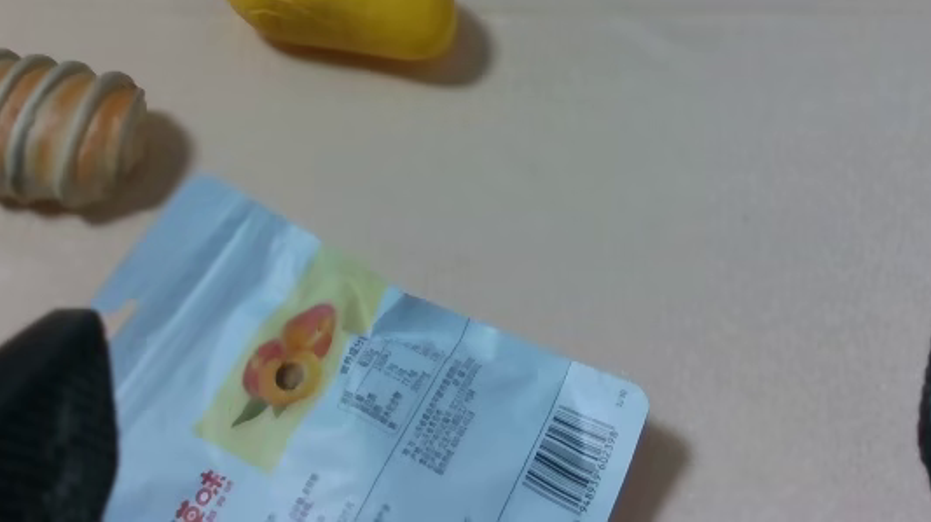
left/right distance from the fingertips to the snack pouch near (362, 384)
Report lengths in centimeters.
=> 4.3 cm left
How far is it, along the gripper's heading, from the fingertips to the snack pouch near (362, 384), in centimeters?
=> 19.8 cm
